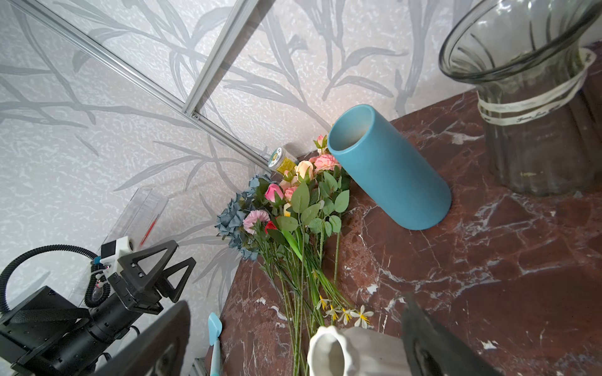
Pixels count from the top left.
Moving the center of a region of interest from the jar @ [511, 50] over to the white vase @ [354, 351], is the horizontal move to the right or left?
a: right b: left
b
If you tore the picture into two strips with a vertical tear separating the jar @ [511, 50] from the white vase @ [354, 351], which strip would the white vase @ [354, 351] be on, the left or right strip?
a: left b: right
a
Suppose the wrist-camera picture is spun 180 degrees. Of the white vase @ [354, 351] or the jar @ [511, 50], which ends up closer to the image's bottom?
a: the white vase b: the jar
b
